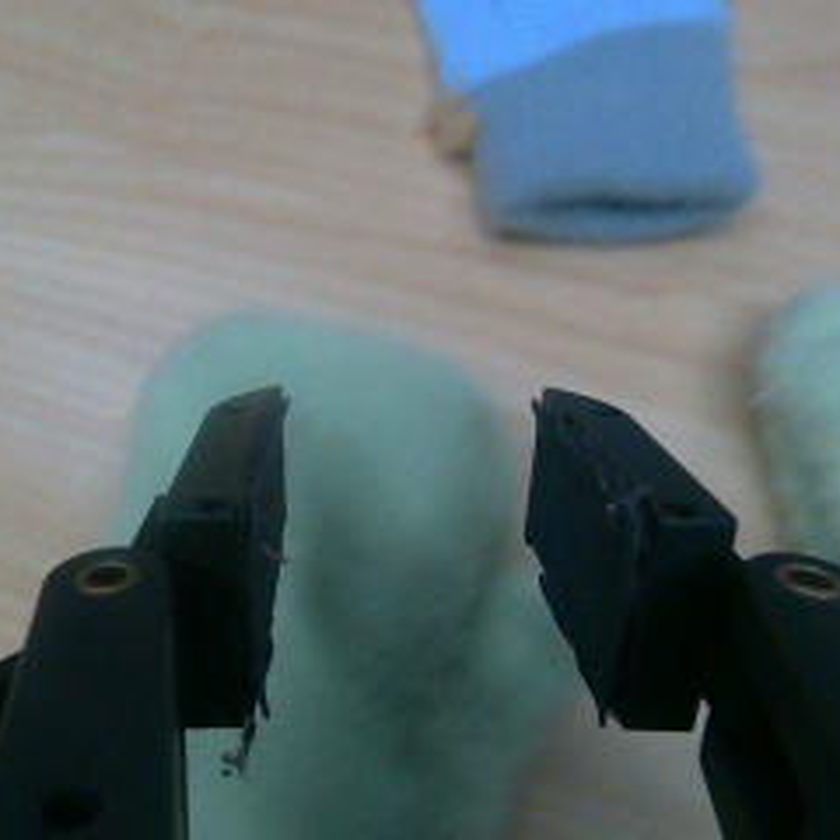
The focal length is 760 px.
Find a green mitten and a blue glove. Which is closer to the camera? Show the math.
Green mitten: pixel (421, 673), depth: about 11.9 cm
Blue glove: pixel (586, 82), depth: about 17.7 cm
Comparison: 11.9 < 17.7
Closer to the camera: green mitten
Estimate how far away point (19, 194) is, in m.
0.18
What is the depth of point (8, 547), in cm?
14.1
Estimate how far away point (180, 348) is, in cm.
16.2
